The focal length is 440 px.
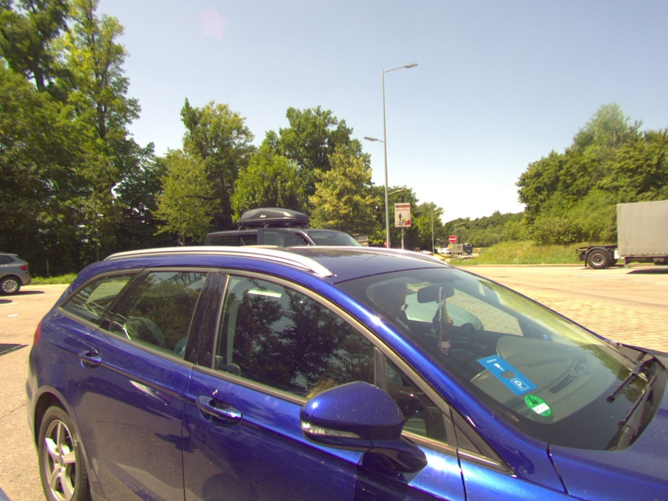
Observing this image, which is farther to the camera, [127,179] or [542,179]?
[542,179]

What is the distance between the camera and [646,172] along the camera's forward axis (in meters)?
35.6

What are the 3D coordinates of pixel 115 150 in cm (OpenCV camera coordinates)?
(-1755, -786, 3503)

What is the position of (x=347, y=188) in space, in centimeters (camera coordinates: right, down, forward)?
(74, -333, 2448)

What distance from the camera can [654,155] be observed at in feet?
120

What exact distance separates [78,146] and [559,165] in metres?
45.1

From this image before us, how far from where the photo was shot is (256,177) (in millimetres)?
35224

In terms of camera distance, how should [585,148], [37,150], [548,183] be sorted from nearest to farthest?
[37,150] → [548,183] → [585,148]

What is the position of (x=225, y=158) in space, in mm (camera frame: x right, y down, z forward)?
(-12125, -10022, 49093)

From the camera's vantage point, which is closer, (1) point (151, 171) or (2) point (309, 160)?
(1) point (151, 171)

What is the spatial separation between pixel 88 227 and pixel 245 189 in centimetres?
1135

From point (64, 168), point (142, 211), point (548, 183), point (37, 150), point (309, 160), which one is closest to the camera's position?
point (37, 150)

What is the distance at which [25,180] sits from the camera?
24708 millimetres

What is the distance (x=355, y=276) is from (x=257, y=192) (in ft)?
106

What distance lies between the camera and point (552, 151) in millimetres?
48692

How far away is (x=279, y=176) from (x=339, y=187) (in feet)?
41.6

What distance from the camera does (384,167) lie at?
89.1ft

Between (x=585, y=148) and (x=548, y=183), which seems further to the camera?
(x=585, y=148)

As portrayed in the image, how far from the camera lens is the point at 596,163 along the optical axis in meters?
47.2

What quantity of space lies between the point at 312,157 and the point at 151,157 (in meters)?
31.6

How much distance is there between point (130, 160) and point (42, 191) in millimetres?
15892

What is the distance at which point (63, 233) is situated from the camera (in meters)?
26.2

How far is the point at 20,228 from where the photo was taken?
27.8 metres
